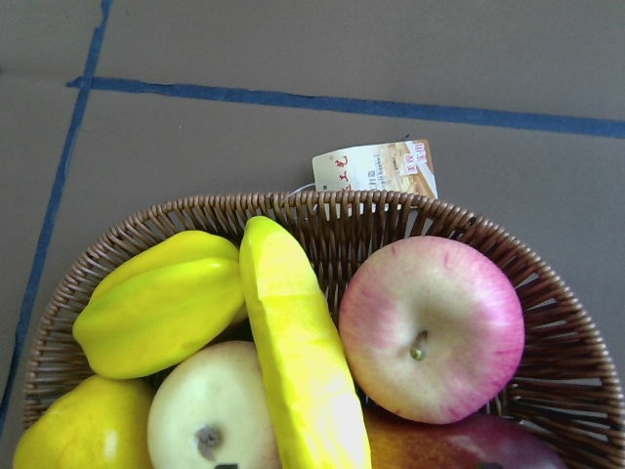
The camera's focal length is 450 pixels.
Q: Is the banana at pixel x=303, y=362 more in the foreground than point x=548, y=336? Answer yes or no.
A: Yes
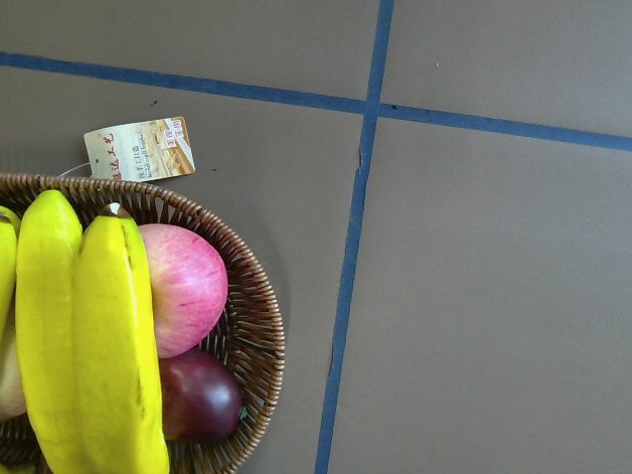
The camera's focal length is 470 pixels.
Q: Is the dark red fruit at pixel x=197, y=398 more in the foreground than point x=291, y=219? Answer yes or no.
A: Yes
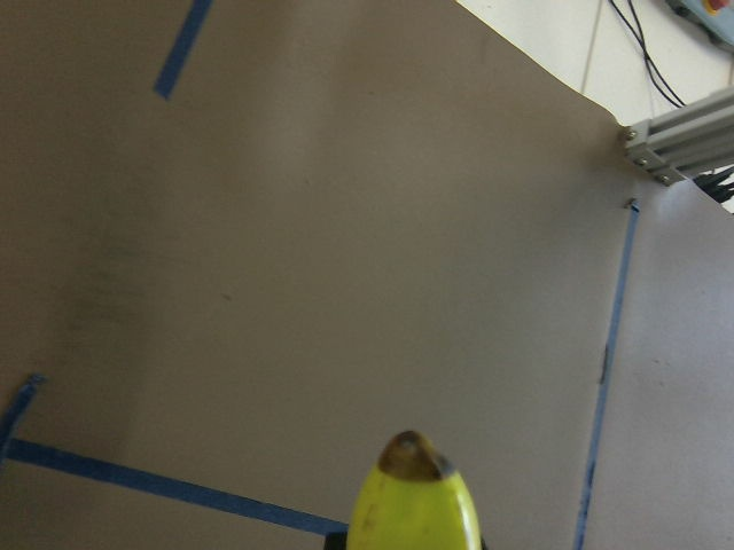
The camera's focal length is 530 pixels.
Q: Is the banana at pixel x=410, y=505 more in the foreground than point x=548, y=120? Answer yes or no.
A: Yes
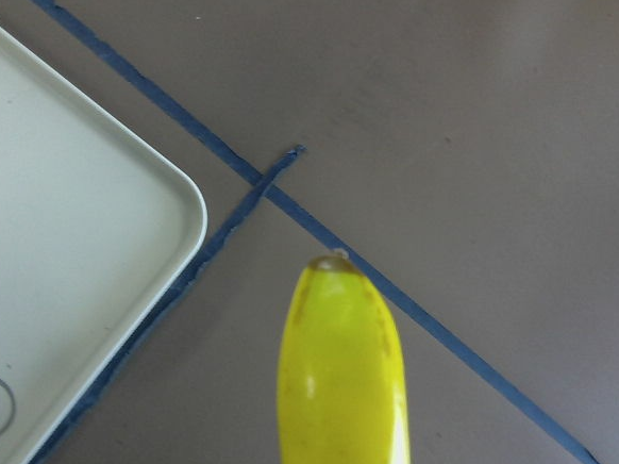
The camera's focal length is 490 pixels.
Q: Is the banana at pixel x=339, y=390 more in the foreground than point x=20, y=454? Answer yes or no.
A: Yes
